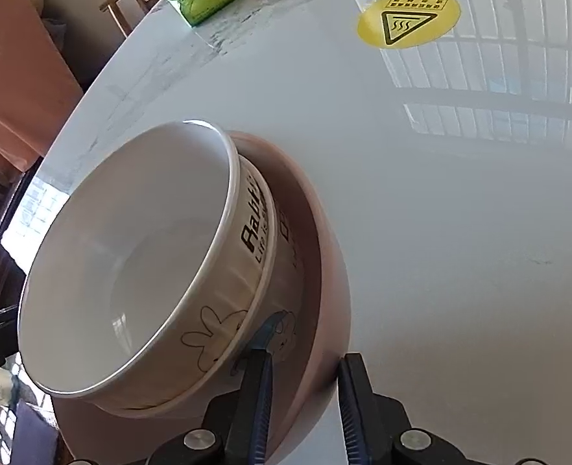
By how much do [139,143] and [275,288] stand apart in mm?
86

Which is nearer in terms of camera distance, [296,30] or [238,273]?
[238,273]

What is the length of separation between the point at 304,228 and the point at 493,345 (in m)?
0.112

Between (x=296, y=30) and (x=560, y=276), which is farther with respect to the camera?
(x=296, y=30)

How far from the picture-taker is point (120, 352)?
14.9 cm

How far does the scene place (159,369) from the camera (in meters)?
0.100

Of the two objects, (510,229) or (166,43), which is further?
(166,43)

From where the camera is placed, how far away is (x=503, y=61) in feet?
0.769

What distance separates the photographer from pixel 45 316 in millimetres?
141

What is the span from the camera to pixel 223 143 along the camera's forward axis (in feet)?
0.422

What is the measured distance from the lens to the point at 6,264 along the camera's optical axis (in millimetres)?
1913

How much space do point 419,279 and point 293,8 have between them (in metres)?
0.345

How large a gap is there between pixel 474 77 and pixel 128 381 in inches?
10.62

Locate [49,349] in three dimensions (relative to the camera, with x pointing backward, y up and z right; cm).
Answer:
(-13.1, -4.4, -9.2)

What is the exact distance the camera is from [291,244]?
0.432ft

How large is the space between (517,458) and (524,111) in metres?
0.200

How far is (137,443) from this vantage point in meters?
0.133

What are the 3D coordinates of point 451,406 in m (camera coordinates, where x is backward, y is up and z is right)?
(-0.165, -0.082, 0.078)

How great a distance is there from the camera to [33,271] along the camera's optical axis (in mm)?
146

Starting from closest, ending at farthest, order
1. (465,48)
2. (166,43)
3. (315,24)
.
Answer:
(465,48) → (315,24) → (166,43)

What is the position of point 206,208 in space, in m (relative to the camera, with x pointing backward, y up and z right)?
(-0.158, 0.010, -0.032)

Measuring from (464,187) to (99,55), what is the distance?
2517mm

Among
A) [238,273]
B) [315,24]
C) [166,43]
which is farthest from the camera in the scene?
[166,43]
